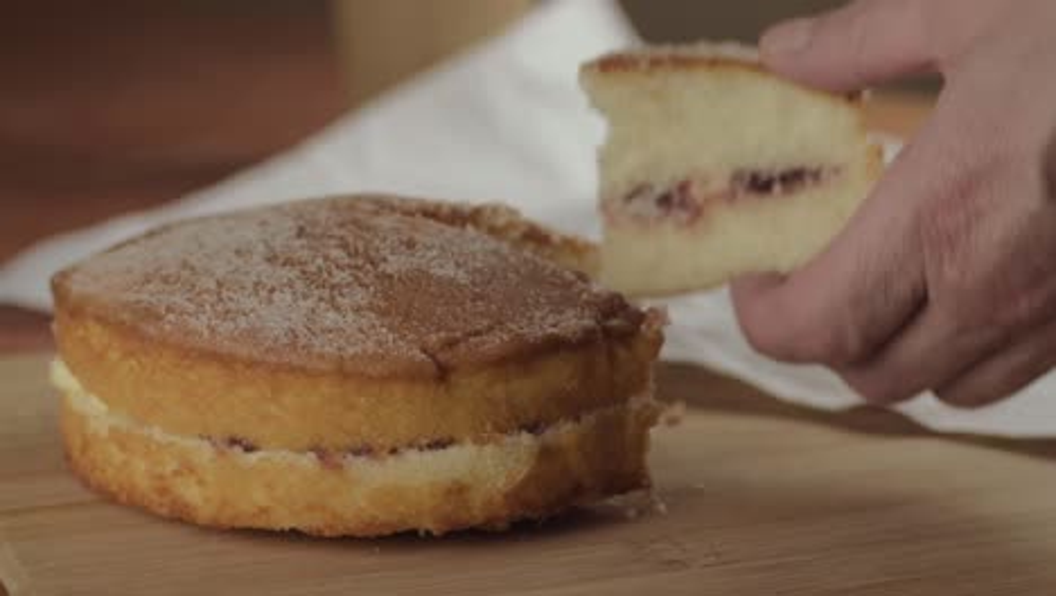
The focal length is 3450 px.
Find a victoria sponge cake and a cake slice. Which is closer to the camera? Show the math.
Victoria sponge cake: at (350, 369), depth: about 100.0 cm
Cake slice: at (718, 168), depth: about 121.5 cm
Compare the depths: 100.0 < 121.5
Answer: victoria sponge cake
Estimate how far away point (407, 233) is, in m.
1.082
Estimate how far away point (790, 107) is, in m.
1.184
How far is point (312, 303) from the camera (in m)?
1.029
